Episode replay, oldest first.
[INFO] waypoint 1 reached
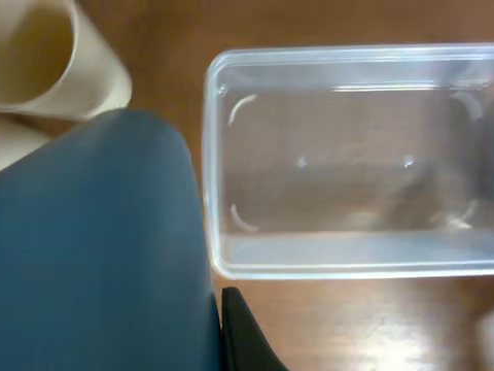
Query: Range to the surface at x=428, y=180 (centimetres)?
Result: 38.5 centimetres
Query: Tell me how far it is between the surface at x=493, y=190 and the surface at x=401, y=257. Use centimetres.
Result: 14.8 centimetres
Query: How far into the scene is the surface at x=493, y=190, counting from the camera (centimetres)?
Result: 37.8 centimetres
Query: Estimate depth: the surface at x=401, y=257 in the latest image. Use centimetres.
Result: 31.9 centimetres
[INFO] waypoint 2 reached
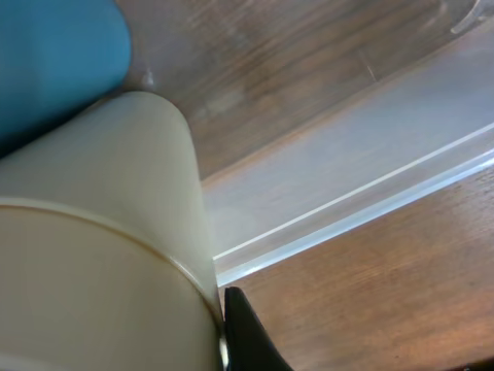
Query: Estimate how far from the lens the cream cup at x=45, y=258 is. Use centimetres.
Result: 6.1 centimetres
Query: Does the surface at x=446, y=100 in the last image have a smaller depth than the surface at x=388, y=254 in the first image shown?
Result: Yes
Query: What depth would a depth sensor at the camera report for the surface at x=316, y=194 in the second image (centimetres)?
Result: 25.3 centimetres
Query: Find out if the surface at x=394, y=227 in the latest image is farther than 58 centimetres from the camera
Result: No
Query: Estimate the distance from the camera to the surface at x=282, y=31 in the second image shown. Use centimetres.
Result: 20.3 centimetres
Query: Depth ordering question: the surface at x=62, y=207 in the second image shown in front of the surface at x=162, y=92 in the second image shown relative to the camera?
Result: Yes
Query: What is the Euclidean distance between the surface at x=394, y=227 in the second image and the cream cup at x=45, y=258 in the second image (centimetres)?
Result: 25.6 centimetres
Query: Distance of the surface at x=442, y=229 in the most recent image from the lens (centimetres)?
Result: 26.8 centimetres
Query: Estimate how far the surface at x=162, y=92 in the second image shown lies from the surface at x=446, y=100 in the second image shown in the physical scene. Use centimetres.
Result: 18.3 centimetres
